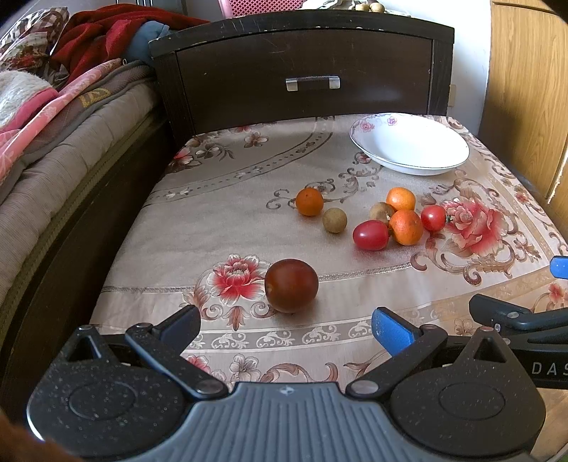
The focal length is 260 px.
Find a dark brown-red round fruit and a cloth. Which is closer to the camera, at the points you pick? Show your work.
Dark brown-red round fruit: pixel (290, 281), depth ~ 19.3 cm
Cloth: pixel (219, 214), depth ~ 30.8 cm
Compare the depths: 19.3 < 30.8
Closer: dark brown-red round fruit
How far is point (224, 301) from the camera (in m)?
0.23
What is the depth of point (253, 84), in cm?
39.3
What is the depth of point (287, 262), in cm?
20.2
